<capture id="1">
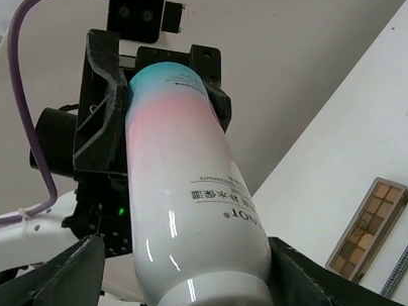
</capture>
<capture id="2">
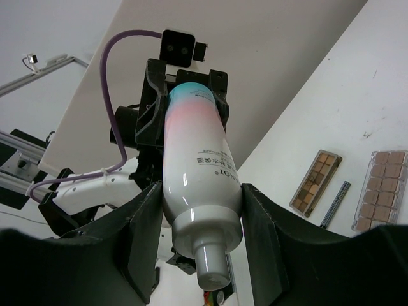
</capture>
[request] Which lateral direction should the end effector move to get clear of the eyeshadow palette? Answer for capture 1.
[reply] left
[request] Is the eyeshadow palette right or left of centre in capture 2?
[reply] right
